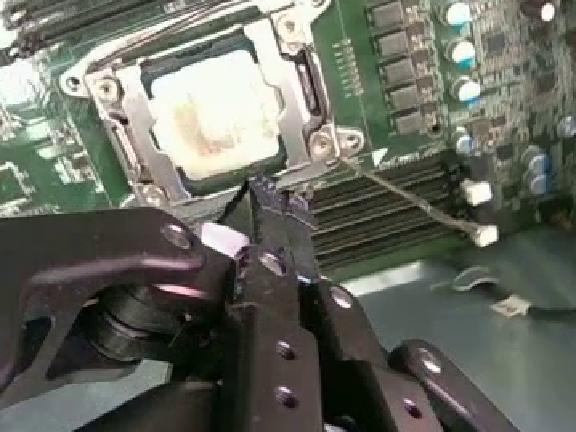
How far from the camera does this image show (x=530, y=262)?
0.266 meters

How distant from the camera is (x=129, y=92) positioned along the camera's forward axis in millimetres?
231

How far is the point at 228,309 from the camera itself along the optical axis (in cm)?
10.6

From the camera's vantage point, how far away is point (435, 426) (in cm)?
9.3

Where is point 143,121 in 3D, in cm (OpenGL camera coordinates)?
(-5.4, 3.5, -23.7)

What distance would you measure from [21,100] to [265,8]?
0.097 m

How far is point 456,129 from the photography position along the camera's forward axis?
0.258 meters

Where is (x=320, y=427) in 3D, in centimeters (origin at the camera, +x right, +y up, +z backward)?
(0.4, -2.7, -8.0)

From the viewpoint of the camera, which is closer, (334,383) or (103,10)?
(334,383)

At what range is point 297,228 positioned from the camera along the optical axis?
0.150 m

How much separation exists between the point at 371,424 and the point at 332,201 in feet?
0.587

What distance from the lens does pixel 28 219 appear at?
0.300ft

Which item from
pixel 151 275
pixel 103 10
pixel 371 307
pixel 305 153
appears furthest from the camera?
pixel 371 307

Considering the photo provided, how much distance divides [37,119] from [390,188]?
0.466 feet

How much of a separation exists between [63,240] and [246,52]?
0.151 m

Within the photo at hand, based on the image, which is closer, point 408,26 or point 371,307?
point 408,26

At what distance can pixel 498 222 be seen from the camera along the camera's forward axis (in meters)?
0.280

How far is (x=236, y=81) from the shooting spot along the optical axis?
0.232 metres

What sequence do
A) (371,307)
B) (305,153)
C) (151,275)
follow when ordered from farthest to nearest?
(371,307)
(305,153)
(151,275)

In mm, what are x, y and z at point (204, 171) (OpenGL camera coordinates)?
(-33, 17, -247)

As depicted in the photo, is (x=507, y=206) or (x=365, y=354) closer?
(x=365, y=354)

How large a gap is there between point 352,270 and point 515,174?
0.252 ft

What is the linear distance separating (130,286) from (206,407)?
0.101 ft
